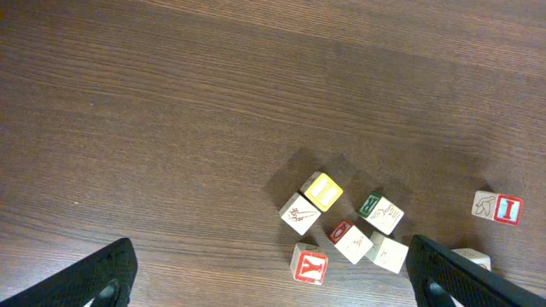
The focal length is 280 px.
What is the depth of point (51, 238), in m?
0.294
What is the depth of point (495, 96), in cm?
33.3
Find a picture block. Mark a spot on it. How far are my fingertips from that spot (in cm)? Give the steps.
Where the fingertips would meet: pixel (271, 252), depth ≈ 9.5 cm
Picture block: pixel (310, 258), depth ≈ 28.4 cm
Ahead = object depth - fingertip depth = 28.4 - 9.5 = 18.9 cm
Right of the fingertips ≈ 3.8 cm
Down from the fingertips ≈ 7.4 cm
Total distance = √(ahead² + right² + down²) = √(18.9² + 3.8² + 7.4²) = 20.6 cm
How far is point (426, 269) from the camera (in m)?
0.082
